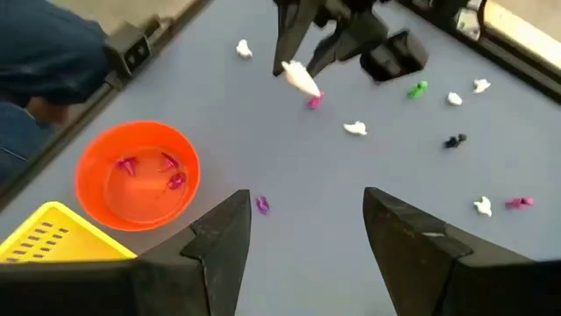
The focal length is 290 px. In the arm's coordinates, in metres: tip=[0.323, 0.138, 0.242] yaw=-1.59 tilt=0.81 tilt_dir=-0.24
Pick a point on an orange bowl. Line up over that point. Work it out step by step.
Orange bowl: pixel (131, 198)
Going straight down, the gripper lands at: (239, 259)
Offset right in the image ≈ -0.126 m
Offset up in the image ≈ 0.061 m
Image right, in the arm's axes = (cos(yaw), sin(yaw)) = (cos(-1.59), sin(-1.59)) = (-0.019, -1.000)
Image up, in the arm's axes = (-sin(yaw), cos(yaw)) = (1.000, -0.019)
Move = offset right * image right + offset up * image up = -0.126 * (-0.019, -1.000) + 0.061 * (1.000, -0.019) = (0.063, 0.125) m
Target = tip + move = (0.323, 0.138) + (0.063, 0.125) = (0.386, 0.263) m
Length of the move = sqrt(0.063^2 + 0.125^2) = 0.140 m
Already lined up (within 0.02 m)? 0.140 >= 0.02, so no
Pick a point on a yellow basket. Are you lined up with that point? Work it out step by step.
Yellow basket: pixel (55, 236)
Going straight down, the gripper lands at: (239, 259)
Offset right in the image ≈ -0.183 m
Offset up in the image ≈ 0.013 m
Image right, in the arm's axes = (cos(yaw), sin(yaw)) = (cos(-1.59), sin(-1.59)) = (-0.019, -1.000)
Image up, in the arm's axes = (-sin(yaw), cos(yaw)) = (1.000, -0.019)
Move = offset right * image right + offset up * image up = -0.183 * (-0.019, -1.000) + 0.013 * (1.000, -0.019) = (0.016, 0.183) m
Target = tip + move = (0.323, 0.138) + (0.016, 0.183) = (0.339, 0.321) m
Length of the move = sqrt(0.016^2 + 0.183^2) = 0.184 m
Lined up (within 0.02 m)? 0.184 >= 0.02, so no
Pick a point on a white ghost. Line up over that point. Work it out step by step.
White ghost: pixel (299, 78)
Going straight down, the gripper lands at: (239, 259)
Offset right in the image ≈ 0.016 m
Offset up in the image ≈ 0.108 m
Image right, in the arm's axes = (cos(yaw), sin(yaw)) = (cos(-1.59), sin(-1.59)) = (-0.019, -1.000)
Image up, in the arm's axes = (-sin(yaw), cos(yaw)) = (1.000, -0.019)
Move = offset right * image right + offset up * image up = 0.016 * (-0.019, -1.000) + 0.108 * (1.000, -0.019) = (0.108, -0.018) m
Target = tip + move = (0.323, 0.138) + (0.108, -0.018) = (0.431, 0.120) m
Length of the move = sqrt(0.108^2 + (-0.018)^2) = 0.109 m
Already lined up (within 0.02 m)? 0.109 >= 0.02, so no
